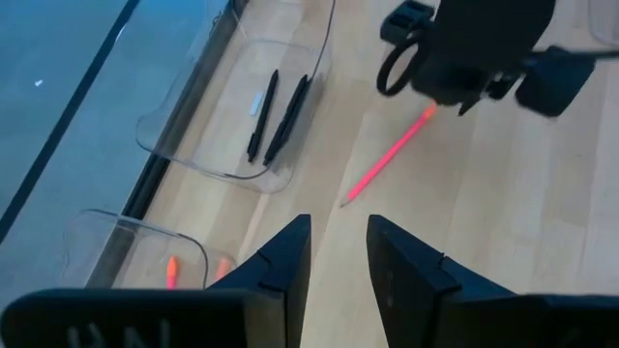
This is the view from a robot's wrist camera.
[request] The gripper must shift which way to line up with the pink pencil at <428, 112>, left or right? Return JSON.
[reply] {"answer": "right"}
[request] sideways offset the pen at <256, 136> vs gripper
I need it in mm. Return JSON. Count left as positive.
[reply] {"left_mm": 89}
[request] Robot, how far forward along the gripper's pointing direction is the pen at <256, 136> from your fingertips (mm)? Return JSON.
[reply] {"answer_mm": 334}
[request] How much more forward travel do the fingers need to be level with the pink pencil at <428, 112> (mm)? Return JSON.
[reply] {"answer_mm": 326}
